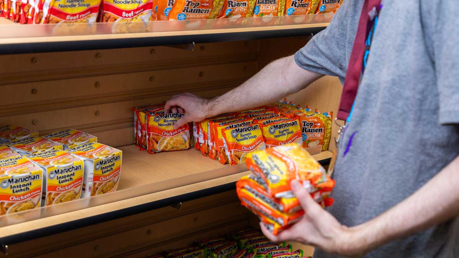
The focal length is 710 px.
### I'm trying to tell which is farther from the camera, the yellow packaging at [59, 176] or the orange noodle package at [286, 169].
yellow packaging

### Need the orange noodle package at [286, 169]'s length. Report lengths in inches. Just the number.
5.1

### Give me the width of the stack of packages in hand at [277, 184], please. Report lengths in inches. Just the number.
5.4

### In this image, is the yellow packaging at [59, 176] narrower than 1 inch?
no

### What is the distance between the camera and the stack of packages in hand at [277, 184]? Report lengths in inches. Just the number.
42.5

